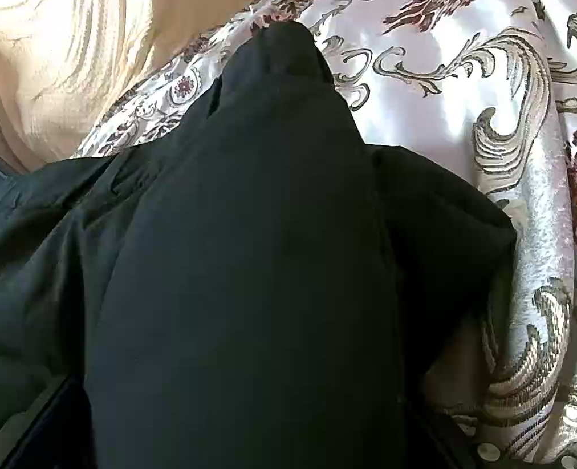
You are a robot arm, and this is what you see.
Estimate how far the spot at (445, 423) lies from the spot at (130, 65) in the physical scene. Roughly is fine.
About 109 cm.
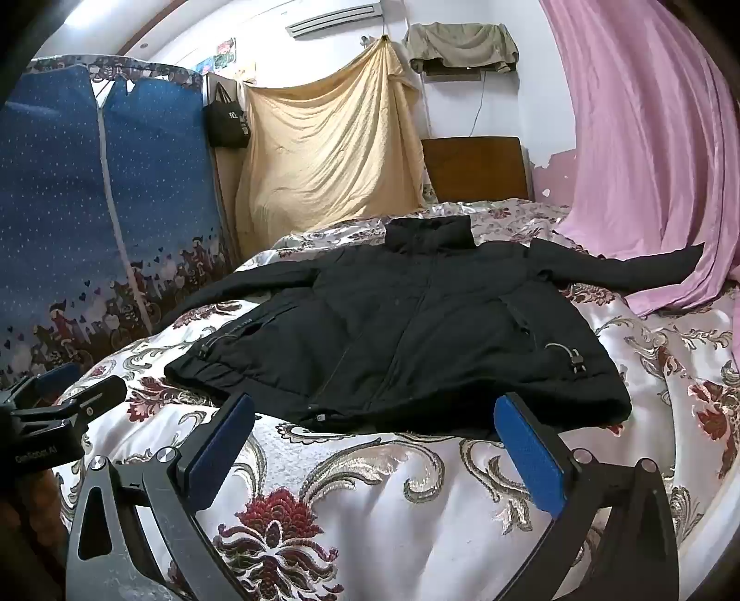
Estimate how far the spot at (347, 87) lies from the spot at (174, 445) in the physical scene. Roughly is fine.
About 212 cm.
